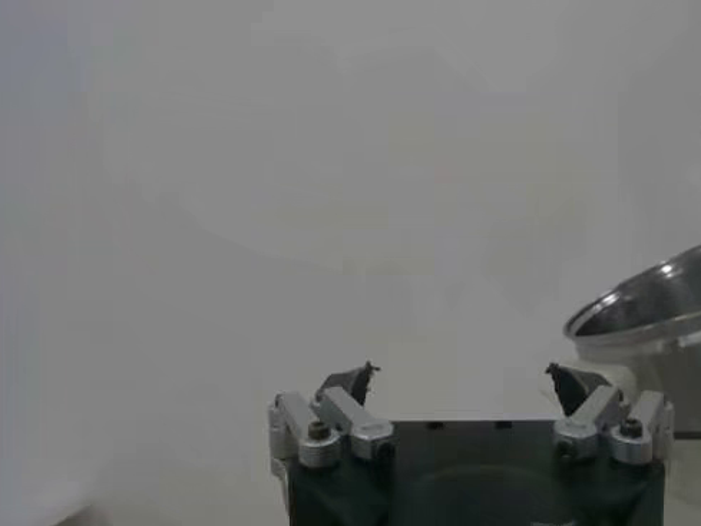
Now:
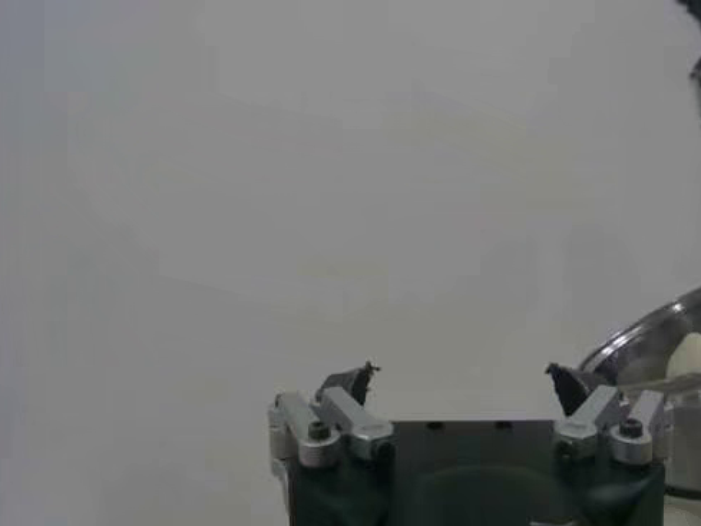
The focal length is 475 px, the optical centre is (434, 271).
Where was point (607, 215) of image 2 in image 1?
[601, 180]
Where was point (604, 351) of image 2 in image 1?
[593, 308]
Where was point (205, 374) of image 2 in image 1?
[205, 329]
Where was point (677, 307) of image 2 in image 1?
[665, 268]
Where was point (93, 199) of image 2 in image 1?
[90, 154]
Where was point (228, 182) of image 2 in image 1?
[225, 139]
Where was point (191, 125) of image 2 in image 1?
[187, 80]
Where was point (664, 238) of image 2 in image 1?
[657, 204]
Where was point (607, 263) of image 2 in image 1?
[599, 227]
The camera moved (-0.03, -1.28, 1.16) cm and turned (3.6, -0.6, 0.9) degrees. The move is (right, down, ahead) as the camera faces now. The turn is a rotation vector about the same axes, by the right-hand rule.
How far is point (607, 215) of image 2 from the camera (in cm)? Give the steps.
Match in image 1: (601, 180)
Lens distortion: small
Without the rotation = (601, 180) rotated by (-3.6, 0.6, -0.9) degrees = (604, 208)
Parallax in y = 208 - 215 = -7 px, too small to triangulate
Depth by eye ≈ 71.1 cm
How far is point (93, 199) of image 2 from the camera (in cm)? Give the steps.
Match in image 1: (90, 154)
Lens distortion: small
Without the rotation = (90, 154) rotated by (-3.6, 0.6, -0.9) degrees = (100, 191)
Parallax in y = 191 - 199 = -8 px, too small to triangulate
Depth by eye ≈ 58.0 cm
